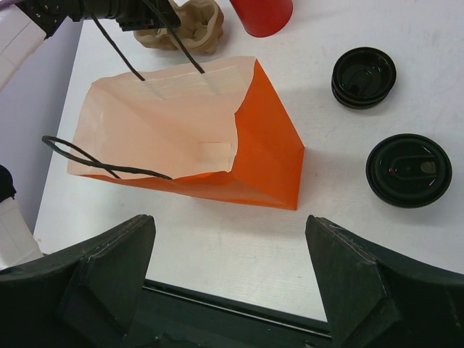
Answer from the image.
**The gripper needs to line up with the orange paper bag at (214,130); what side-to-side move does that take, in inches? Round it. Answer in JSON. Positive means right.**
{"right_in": -1}

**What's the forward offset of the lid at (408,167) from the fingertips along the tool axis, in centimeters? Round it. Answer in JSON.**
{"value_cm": 13}

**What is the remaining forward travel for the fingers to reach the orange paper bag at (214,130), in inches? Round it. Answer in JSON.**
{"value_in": 11}

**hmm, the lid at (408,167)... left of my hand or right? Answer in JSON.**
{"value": "right"}

